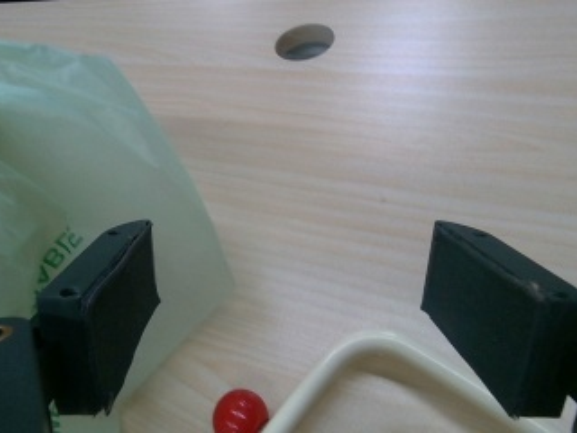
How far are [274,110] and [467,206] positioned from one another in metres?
0.148

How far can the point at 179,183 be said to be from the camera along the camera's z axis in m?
0.162

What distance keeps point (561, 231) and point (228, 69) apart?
262mm

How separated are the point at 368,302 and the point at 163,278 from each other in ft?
0.340

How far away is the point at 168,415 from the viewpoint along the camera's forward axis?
189 mm

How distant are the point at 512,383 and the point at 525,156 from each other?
0.197 meters

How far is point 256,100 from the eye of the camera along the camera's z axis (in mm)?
303

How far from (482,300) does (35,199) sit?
13.6 cm

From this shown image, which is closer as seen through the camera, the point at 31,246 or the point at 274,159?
the point at 31,246

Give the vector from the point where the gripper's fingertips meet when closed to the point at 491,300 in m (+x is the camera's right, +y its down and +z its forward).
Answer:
(0.041, 0.010, -0.033)

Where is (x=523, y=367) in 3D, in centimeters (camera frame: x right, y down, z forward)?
(4.1, 2.7, 7.3)

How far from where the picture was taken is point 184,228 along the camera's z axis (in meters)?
0.168

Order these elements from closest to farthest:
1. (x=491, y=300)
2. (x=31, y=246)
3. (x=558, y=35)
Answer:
1. (x=491, y=300)
2. (x=31, y=246)
3. (x=558, y=35)

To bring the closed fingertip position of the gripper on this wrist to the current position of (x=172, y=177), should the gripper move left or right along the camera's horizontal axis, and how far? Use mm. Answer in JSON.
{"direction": "left", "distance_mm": 47}

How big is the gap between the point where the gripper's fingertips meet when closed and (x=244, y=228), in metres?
0.131

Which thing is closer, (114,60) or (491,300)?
(491,300)

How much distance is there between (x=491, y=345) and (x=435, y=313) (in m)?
0.018

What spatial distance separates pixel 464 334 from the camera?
0.088 meters

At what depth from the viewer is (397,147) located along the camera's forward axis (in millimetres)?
255

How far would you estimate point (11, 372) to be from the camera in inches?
2.03

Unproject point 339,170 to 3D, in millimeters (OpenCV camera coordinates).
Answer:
(32, -29, 253)

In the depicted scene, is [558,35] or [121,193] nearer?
[121,193]

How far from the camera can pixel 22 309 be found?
111 millimetres

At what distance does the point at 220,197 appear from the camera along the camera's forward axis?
25.7cm

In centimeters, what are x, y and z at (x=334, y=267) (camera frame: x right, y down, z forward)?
(2.5, 2.8, 21.8)

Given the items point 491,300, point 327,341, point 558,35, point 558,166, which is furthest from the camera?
point 558,35

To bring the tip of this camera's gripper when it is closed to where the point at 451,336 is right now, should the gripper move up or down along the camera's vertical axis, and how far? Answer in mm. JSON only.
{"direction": "down", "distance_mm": 21}
